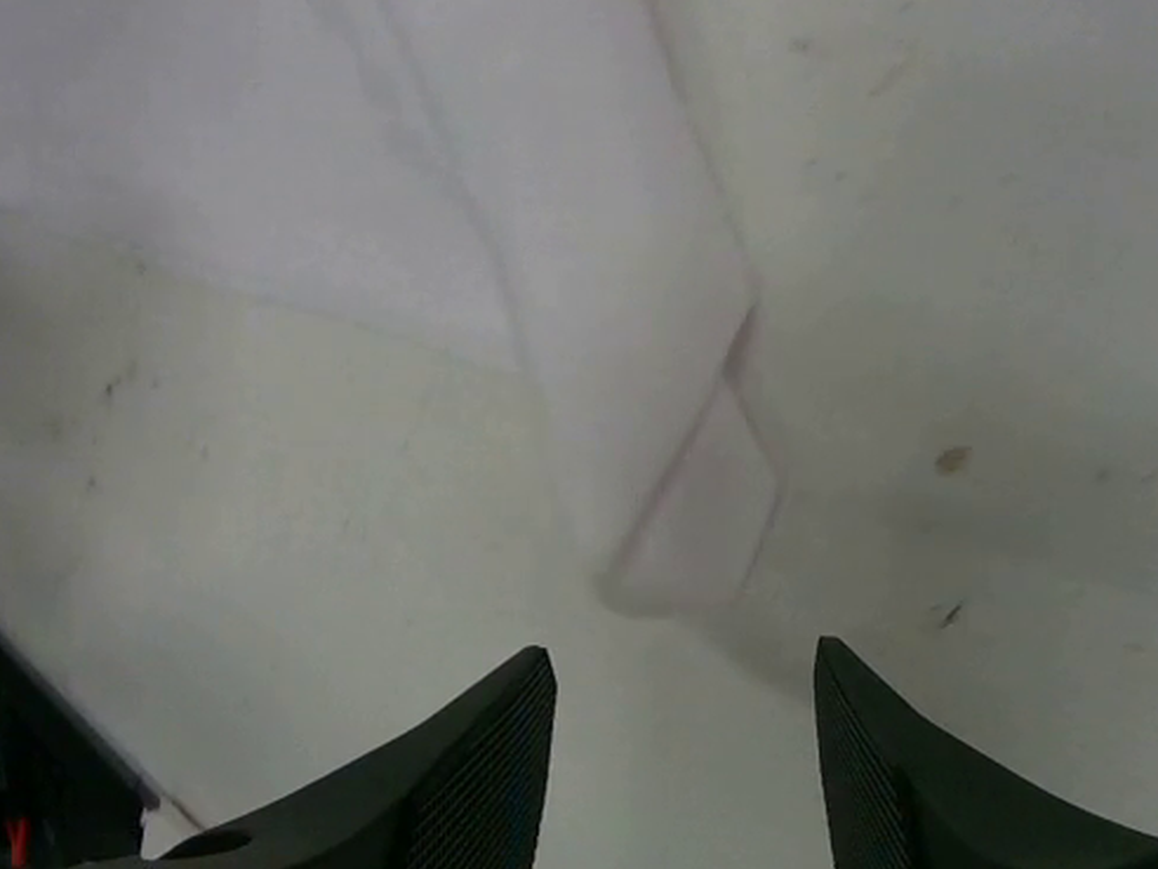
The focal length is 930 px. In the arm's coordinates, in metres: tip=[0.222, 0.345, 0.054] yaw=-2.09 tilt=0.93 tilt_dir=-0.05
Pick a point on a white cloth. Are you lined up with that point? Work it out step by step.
White cloth: at (455, 156)
Where the gripper would land if it went straight down: (778, 631)
Error right in the picture ~ -0.077 m
Error up in the picture ~ 0.102 m
Picture right, in the arm's axes = (cos(yaw), sin(yaw)) = (cos(-2.09), sin(-2.09)) = (-0.496, -0.868)
Picture up, in the arm's axes = (-sin(yaw), cos(yaw)) = (0.868, -0.496)
Move = error right * picture right + error up * picture up = -0.077 * (-0.496, -0.868) + 0.102 * (0.868, -0.496) = (0.127, 0.016) m
Goal = tip + move = (0.222, 0.345) + (0.127, 0.016) = (0.349, 0.361) m
Distance to move = sqrt(0.127**2 + 0.016**2) = 0.128 m
Lined up (within 0.02 m)? 0.128 >= 0.02, so no
